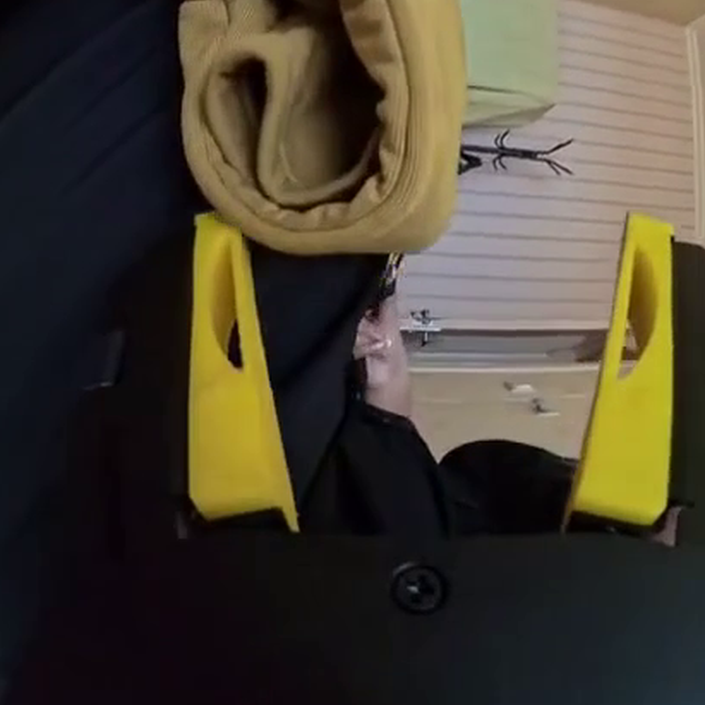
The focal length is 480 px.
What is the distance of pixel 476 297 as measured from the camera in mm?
2603

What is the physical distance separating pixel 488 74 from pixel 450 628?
7.954 ft

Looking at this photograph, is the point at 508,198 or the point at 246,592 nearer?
the point at 246,592

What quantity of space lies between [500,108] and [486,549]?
2.47 m

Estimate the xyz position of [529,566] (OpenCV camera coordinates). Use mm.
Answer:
(20, 27, 54)

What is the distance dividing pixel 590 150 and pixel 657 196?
560 mm

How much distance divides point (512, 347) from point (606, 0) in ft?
7.37

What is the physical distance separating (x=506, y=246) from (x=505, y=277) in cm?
17.4

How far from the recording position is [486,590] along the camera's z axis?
0.05 meters

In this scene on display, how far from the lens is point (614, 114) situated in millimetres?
2346

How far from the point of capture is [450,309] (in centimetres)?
260.9

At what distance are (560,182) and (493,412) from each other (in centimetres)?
174.9

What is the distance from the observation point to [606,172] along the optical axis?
243.1 cm

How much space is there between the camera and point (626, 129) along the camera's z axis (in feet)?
7.77

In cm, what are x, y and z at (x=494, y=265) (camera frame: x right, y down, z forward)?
(78.2, -46.6, 255.7)

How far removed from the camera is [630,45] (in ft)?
7.32

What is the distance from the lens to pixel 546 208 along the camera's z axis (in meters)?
2.48

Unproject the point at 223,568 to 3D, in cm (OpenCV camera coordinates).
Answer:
(-1.7, 2.8, 6.0)

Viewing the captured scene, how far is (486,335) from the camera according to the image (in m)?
1.94

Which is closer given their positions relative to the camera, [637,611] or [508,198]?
[637,611]

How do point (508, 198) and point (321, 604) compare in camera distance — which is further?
point (508, 198)
